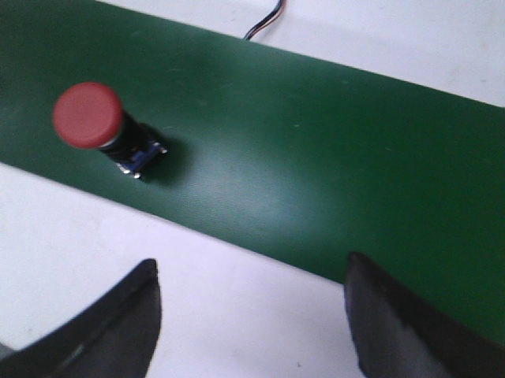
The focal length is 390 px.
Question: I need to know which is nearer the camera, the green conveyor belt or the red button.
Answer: The red button

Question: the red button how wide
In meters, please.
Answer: ~0.035 metres

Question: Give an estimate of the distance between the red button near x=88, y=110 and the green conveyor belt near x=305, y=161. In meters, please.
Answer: ~0.142 metres

